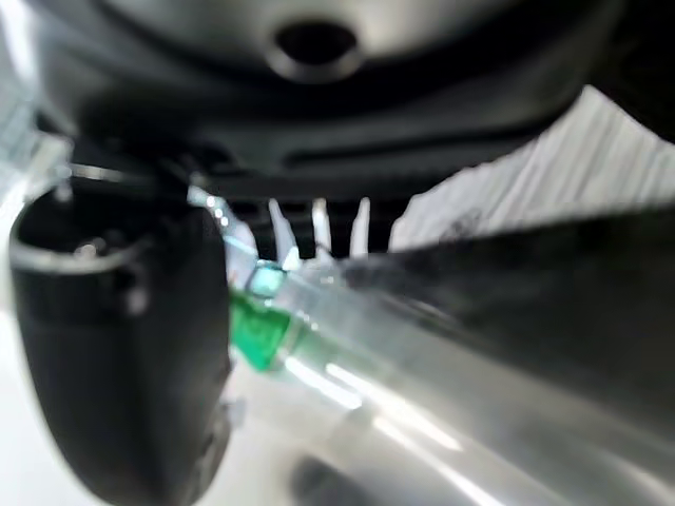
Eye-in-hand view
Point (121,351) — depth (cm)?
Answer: The distance between the lens and point (121,351) is 6.3 cm.
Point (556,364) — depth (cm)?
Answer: The distance between the lens and point (556,364) is 13.0 cm.
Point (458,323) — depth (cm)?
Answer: The distance between the lens and point (458,323) is 16.7 cm.
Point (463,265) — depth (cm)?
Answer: The distance between the lens and point (463,265) is 18.0 cm.
